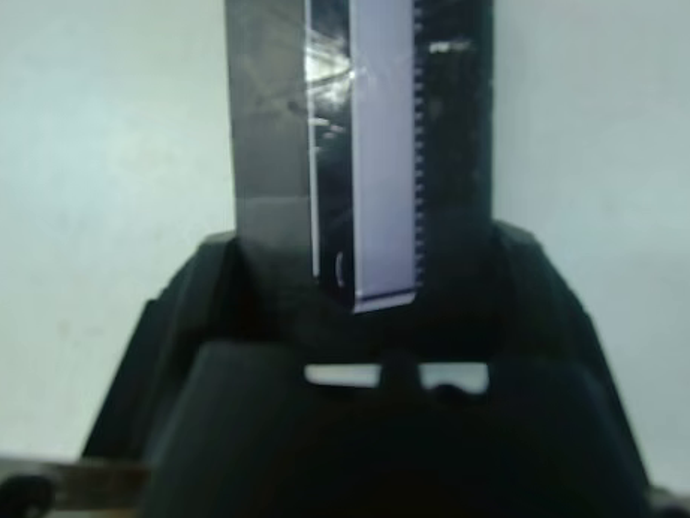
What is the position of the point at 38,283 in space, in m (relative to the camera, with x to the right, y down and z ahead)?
(-0.088, 0.007, 0.131)

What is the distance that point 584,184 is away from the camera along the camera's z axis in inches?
5.74

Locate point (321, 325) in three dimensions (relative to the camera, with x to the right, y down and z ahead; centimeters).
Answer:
(-0.5, 1.5, 9.8)

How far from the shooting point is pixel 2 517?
5.0cm

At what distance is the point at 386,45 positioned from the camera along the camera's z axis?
0.308 ft

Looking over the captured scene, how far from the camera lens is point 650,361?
0.144 meters

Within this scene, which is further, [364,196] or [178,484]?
[364,196]

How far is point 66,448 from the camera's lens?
0.423 feet

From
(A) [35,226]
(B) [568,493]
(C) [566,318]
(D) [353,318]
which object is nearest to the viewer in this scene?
(B) [568,493]

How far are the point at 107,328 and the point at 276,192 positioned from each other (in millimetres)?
72

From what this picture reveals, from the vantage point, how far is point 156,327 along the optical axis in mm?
80

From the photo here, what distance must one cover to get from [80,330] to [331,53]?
104 millimetres

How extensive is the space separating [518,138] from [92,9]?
13.7 cm

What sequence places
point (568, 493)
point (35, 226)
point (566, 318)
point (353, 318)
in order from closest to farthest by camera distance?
point (568, 493) < point (566, 318) < point (353, 318) < point (35, 226)

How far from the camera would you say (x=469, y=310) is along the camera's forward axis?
0.096 metres

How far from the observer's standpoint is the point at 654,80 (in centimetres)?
14.7

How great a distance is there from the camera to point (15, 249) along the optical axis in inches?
5.17

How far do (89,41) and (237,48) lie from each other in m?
0.066

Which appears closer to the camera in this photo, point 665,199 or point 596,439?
point 596,439

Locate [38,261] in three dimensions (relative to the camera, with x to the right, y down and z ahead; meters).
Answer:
(-0.088, 0.001, 0.132)

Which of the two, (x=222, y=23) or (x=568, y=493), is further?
(x=222, y=23)

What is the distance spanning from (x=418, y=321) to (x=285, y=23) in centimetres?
7.0

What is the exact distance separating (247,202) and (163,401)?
0.048 metres
